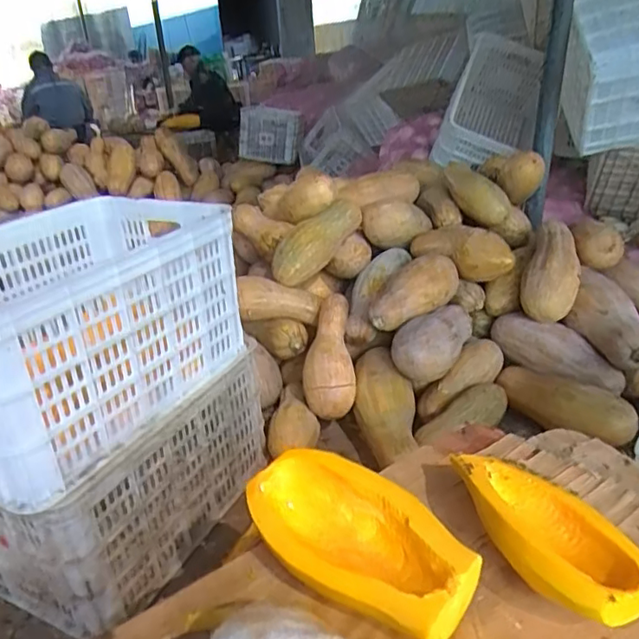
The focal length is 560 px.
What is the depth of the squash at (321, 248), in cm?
150.1
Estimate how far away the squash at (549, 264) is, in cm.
141.2
